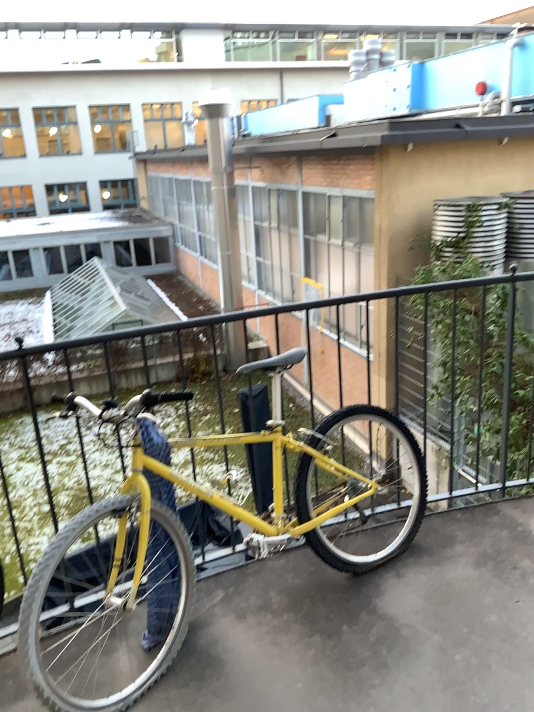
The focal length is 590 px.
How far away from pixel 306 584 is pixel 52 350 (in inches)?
49.5

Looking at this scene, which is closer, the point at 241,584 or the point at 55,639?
the point at 55,639

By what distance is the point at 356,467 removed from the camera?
2.37 m

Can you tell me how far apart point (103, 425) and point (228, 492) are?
517 mm

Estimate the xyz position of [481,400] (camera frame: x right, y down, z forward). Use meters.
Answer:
(0.93, 0.23, 2.57)

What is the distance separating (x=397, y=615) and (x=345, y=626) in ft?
0.64

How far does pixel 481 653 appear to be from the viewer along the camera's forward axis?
1.89m

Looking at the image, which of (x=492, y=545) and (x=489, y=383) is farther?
(x=489, y=383)

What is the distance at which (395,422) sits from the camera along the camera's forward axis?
2.45 metres

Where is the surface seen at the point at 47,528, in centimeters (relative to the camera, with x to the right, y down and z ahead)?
(-70, 58, 190)

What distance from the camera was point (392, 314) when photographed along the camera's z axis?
2361 mm

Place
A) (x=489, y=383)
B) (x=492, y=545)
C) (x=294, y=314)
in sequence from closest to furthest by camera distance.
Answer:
1. (x=294, y=314)
2. (x=492, y=545)
3. (x=489, y=383)

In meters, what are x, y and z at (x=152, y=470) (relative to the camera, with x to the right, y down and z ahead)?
(-0.36, 0.39, 1.90)

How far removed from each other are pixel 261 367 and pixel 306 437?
0.35 m

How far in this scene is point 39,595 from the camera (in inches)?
62.6

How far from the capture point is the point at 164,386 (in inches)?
81.1

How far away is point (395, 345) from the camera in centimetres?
240

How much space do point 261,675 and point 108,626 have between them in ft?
1.64

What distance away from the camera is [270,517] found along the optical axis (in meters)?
2.13

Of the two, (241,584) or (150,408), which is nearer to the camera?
(150,408)

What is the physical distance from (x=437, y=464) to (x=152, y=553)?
1.39 metres

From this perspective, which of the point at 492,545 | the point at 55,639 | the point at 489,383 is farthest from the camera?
the point at 489,383

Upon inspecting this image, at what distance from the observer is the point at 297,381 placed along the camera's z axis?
2.31 metres
